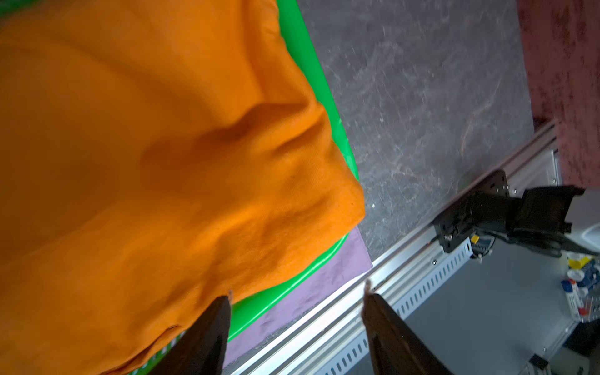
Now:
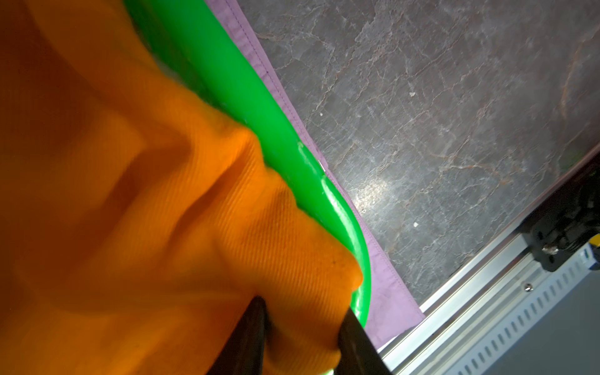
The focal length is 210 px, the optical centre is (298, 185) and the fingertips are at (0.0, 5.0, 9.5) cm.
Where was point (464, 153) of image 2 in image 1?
[407, 165]
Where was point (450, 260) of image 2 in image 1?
[391, 235]
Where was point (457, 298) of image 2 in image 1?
[393, 262]
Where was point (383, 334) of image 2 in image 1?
[346, 274]
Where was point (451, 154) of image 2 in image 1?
[399, 164]
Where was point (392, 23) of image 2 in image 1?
[375, 74]
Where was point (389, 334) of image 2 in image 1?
[350, 274]
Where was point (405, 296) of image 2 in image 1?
[363, 249]
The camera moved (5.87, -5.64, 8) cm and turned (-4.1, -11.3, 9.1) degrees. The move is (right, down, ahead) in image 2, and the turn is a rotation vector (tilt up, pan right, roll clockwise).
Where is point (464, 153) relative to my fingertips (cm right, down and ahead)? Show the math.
Same point in image 1: (407, 165)
Lens distortion: small
Corrected for the turn = (407, 165) rotated by (4.1, 11.3, -9.1) degrees = (461, 123)
Disparity in y = 123 - 153 = -30 px
Pixels from centre = 123 - 185 = -62 px
Depth = (focal length * move down - pixels from centre * move ahead) / disparity = (210 * (-5.64) - (-62) * 8) / (-30) = (-1184.4 - (-496)) / (-30) = -688.4 / (-30) = 22.9 cm
Right of the camera ~ 18.2 cm
Down from the camera ~ -3.3 cm
From the fingertips = (right, down, depth) - fingertips = (18.2, -3.3, 22.9) - (0.0, 5.0, 9.5) = (18.2, -8.3, 13.4) cm
Between the fingers? no
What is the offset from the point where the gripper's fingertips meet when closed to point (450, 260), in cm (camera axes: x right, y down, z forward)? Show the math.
Same point in image 1: (391, 235)
Lens distortion: small
Corrected for the turn = (391, 235) rotated by (4.1, 11.3, -9.1) degrees = (451, 204)
Disparity in y = 204 - 260 = -56 px
Pixels from centre = 204 - 185 = 19 px
Depth = (focal length * move down - pixels from centre * move ahead) / disparity = (210 * (-5.64) - 19 * 8) / (-56) = (-1184.4 - 152) / (-56) = -1336.4 / (-56) = 23.9 cm
Right of the camera ~ 17.4 cm
Down from the camera ~ 8.0 cm
From the fingertips = (right, down, depth) - fingertips = (17.4, 8.0, 23.9) - (0.0, 5.0, 9.5) = (17.4, 3.0, 14.4) cm
Between the fingers? no
